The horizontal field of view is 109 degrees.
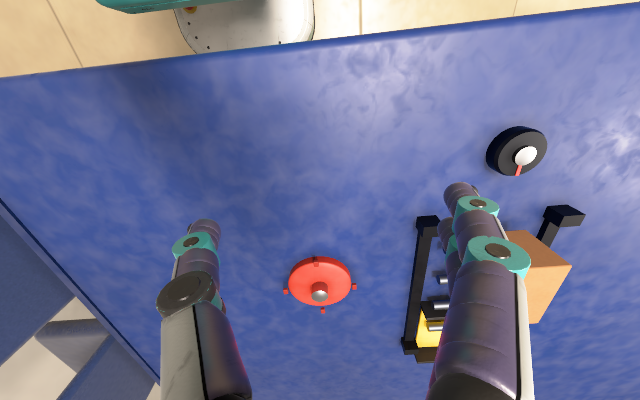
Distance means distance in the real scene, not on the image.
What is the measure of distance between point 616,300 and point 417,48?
787 mm

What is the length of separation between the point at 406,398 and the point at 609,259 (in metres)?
0.739

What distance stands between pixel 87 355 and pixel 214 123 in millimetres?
1579

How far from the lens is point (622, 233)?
0.461 m

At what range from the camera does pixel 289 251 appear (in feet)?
1.586

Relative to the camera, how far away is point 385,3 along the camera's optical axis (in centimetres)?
89.0

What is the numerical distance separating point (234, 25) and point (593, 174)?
95.8 cm

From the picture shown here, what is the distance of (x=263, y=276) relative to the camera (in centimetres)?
52.0

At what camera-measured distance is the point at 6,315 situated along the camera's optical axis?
0.705 meters

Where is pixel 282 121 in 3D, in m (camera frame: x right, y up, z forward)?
(-0.058, 0.121, 0.354)

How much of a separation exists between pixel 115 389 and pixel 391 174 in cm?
149.2

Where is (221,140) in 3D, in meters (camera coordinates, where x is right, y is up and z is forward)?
(-0.158, 0.095, 0.369)

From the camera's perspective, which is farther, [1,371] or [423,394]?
[1,371]

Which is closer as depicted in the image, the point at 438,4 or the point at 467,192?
the point at 467,192

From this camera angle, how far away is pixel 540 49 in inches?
12.17

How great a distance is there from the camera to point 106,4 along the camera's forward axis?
1.103 ft

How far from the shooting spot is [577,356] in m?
0.687

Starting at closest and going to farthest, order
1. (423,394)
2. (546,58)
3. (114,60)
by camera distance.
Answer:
(546,58)
(423,394)
(114,60)

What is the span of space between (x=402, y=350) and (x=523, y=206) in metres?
0.509

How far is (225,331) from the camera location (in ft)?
0.214

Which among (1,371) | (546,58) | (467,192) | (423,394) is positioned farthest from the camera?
(1,371)

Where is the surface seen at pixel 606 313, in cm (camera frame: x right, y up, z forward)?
(73.2, -29.0, 58.7)

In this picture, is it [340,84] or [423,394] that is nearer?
[340,84]
